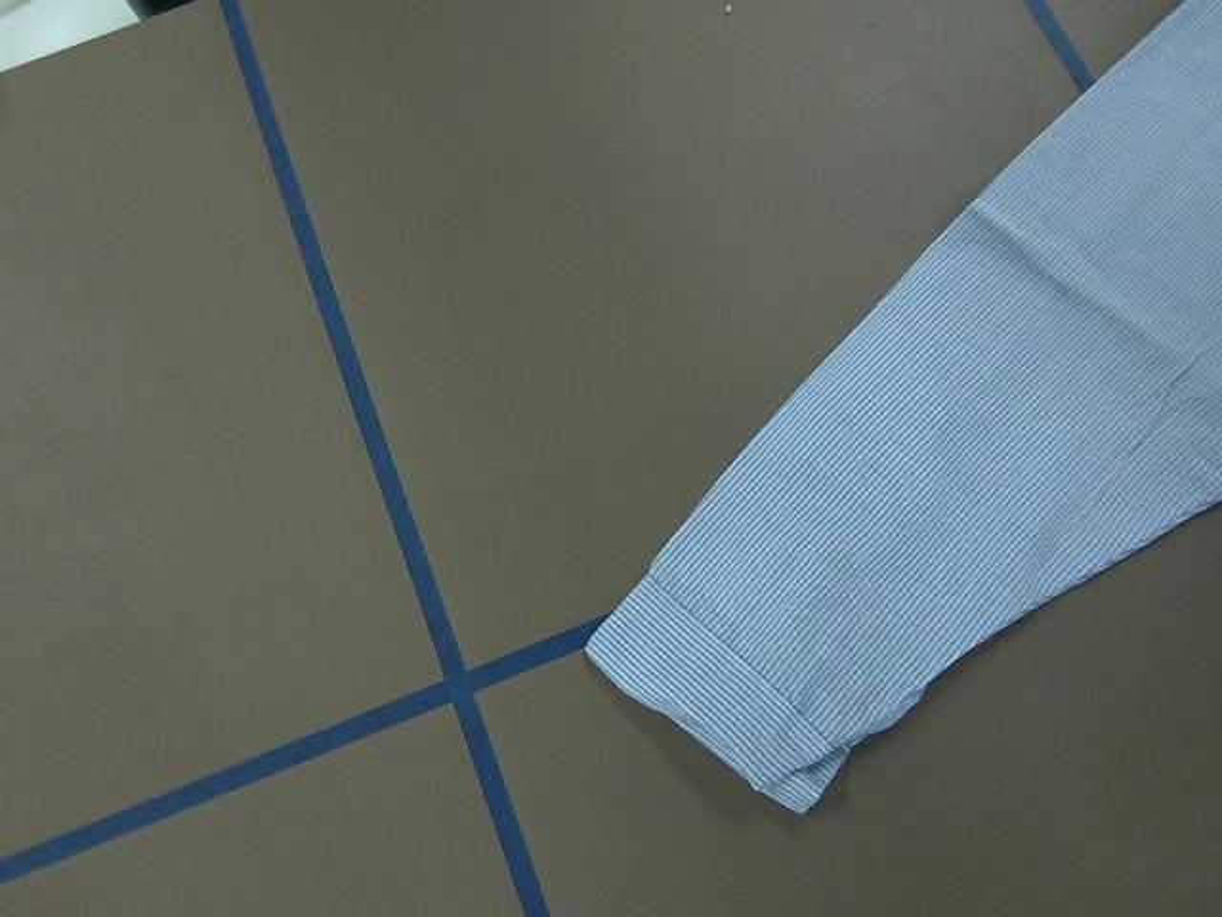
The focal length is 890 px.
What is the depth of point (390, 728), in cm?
38.6
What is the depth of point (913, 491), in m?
0.401
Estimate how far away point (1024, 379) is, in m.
0.417
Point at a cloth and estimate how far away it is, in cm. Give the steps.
Location: (1012, 425)
Edges: (879, 304), (1128, 553)
Size in the image = sqrt((1128 - 879)^2 + (553 - 304)^2) = 352 px
Real size ≈ 15.7 cm
Distance = focal length * real size / size in the image = 890 * 15.7 / 352 = 39.7 cm
